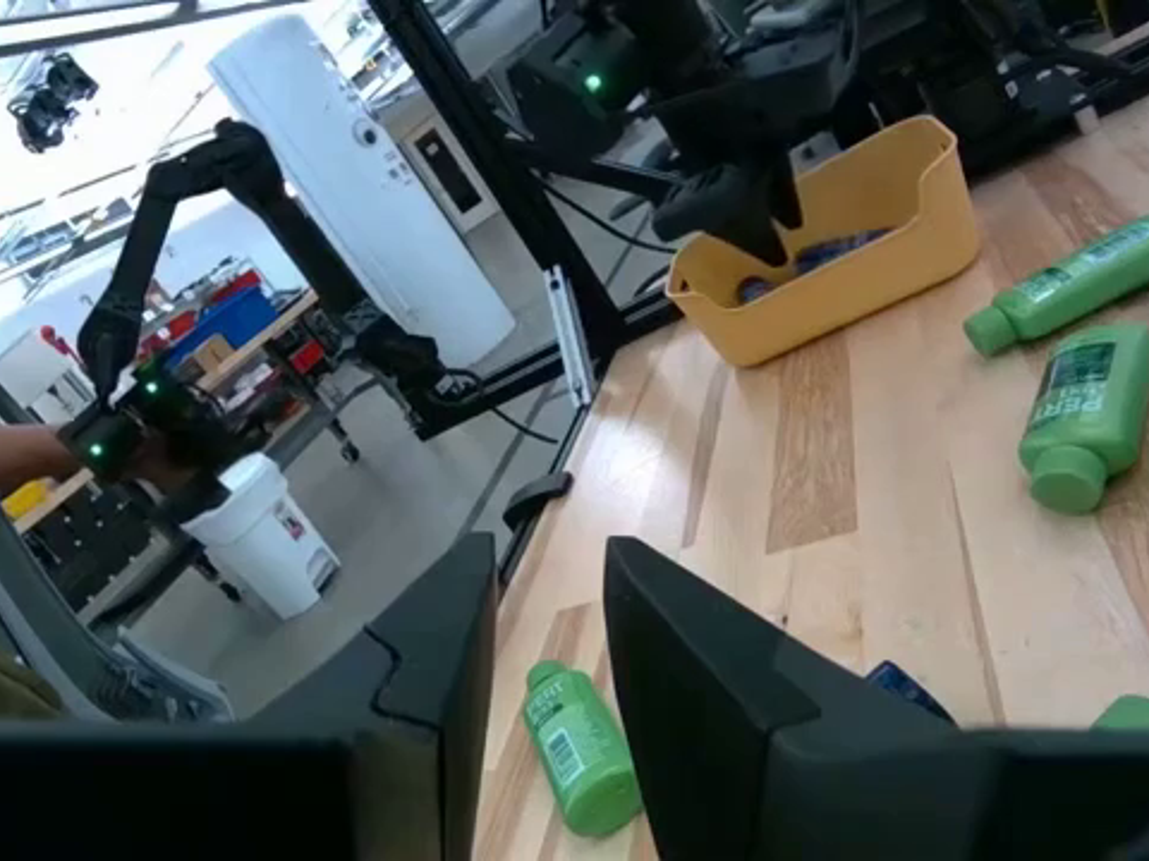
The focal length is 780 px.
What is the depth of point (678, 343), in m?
0.72
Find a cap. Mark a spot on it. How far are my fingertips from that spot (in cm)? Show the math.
Where the fingertips would meet: at (556, 569), depth ≈ 10.9 cm
Cap: at (1068, 474), depth ≈ 29.3 cm
Ahead = object depth - fingertip depth = 29.3 - 10.9 = 18.4 cm
Right of the fingertips ≈ 21.3 cm
Down from the fingertips ≈ -0.4 cm
Straight-line distance = √(ahead² + right² + down²) = √(18.4² + 21.3² + (-0.4)²) = 28.1 cm
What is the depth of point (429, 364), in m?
0.95
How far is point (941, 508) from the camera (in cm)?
34.7
